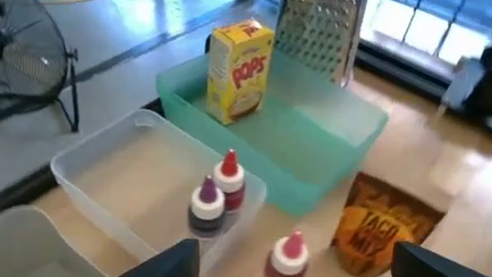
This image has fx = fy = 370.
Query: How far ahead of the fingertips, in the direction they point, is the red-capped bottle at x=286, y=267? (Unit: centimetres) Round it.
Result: 15 centimetres.
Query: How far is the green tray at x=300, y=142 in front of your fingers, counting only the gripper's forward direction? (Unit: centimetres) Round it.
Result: 41 centimetres.
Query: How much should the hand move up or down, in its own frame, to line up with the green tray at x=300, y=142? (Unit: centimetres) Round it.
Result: 6 centimetres down.
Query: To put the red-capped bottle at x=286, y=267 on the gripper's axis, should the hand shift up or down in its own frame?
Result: Down.
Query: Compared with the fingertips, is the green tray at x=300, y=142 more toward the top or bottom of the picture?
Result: Top.
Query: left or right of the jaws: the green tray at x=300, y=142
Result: Right.
